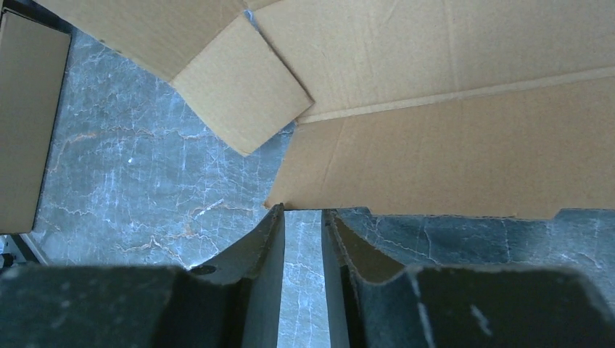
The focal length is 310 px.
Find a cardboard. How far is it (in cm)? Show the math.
Pixel: (32, 45)
Edges: (34, 22), (34, 217)
Span in the image = 217 − 22 = 195 px
True span ≈ 24.0 cm
Depth = focal length × true span / span in the image = 310 × 24.0 / 195 = 38.2 cm
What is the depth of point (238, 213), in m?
0.206
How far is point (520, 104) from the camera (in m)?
0.122
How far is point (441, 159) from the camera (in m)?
0.125
